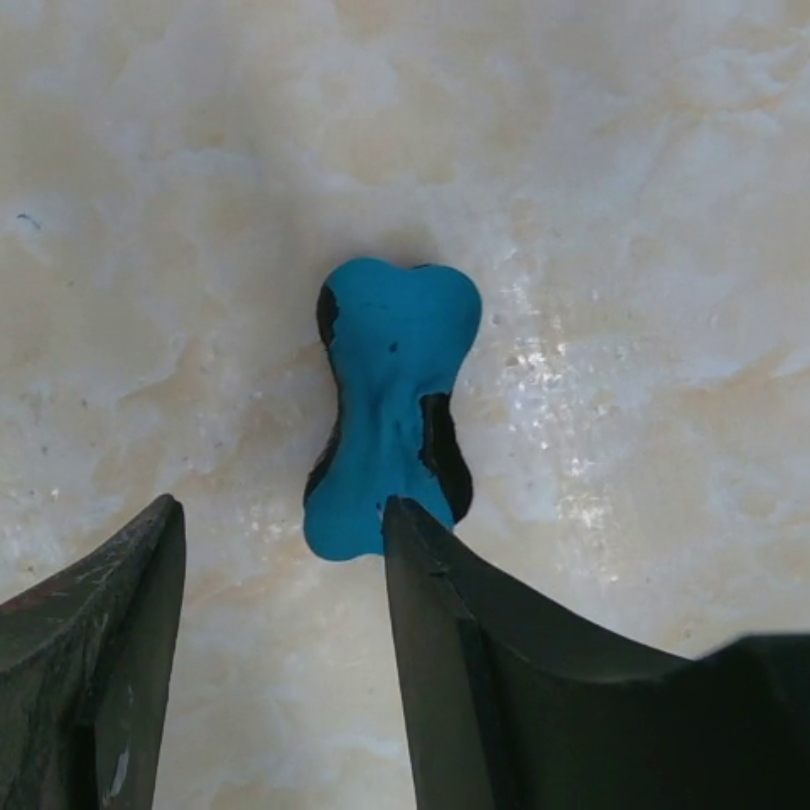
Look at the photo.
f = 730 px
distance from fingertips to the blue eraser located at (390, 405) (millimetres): 42
